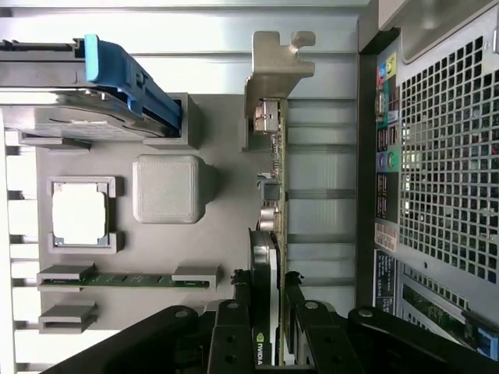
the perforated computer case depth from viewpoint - 15.8 centimeters
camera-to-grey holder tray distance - 27.0 centimeters
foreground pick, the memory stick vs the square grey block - the square grey block
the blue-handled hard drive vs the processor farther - the processor
